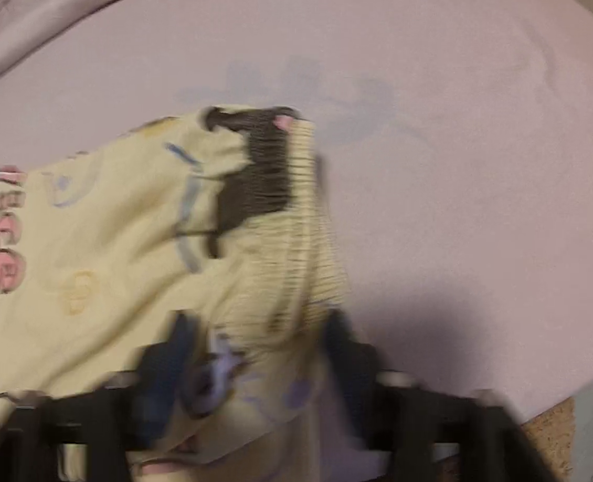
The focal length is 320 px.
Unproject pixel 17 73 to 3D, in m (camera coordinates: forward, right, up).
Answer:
(0.361, -0.501, 0.313)

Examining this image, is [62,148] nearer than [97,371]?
No

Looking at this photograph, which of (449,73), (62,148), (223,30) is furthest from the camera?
(223,30)

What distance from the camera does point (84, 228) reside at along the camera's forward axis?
148 mm

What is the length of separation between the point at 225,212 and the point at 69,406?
0.10 m

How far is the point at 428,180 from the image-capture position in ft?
0.48

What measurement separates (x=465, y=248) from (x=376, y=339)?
2.23 inches

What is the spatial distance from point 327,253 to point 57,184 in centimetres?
17.6

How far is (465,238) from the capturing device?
0.13 metres

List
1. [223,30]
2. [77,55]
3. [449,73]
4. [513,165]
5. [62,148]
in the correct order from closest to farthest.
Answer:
[513,165] < [449,73] < [62,148] < [223,30] < [77,55]

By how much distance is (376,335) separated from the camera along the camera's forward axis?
0.12 m

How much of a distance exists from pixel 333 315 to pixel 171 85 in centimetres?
21.0

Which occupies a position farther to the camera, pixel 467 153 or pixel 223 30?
pixel 223 30

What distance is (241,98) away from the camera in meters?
0.19

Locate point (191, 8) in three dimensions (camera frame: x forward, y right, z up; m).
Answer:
(0.295, -0.116, 0.277)

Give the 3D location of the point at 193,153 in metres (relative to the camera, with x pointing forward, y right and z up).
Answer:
(0.145, -0.049, 0.042)

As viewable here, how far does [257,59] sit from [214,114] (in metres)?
0.10

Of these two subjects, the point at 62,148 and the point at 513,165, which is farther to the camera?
the point at 62,148

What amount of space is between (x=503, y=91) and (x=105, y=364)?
11.09 inches

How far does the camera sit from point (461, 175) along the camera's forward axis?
145mm

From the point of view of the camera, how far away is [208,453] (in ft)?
0.33

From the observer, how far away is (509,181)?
14.0 centimetres

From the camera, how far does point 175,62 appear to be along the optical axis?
9.21 inches
